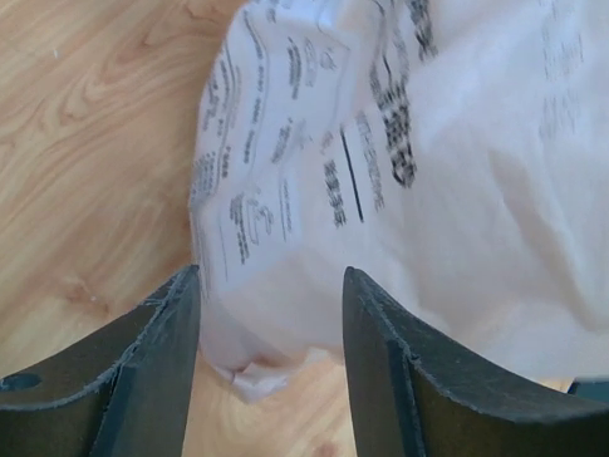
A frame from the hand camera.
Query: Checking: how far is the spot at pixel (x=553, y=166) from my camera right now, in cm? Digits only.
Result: 14.6
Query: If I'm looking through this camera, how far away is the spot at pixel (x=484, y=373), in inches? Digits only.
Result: 3.3
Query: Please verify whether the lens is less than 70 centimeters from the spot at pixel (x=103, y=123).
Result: Yes.
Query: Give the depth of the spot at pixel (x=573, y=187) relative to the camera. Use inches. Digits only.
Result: 5.7
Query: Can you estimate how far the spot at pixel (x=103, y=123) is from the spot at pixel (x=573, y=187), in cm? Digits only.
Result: 28.1
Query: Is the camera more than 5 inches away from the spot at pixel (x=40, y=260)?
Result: Yes.
